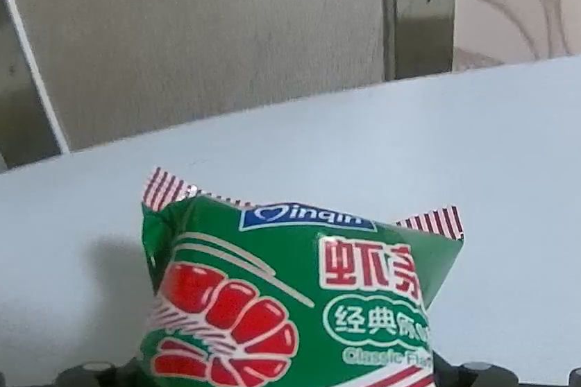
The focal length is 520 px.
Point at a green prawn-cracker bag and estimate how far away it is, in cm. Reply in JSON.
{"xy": [288, 349], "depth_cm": 9.2}
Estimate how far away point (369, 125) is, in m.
0.294
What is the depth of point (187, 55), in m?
0.371
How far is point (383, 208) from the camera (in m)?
0.240
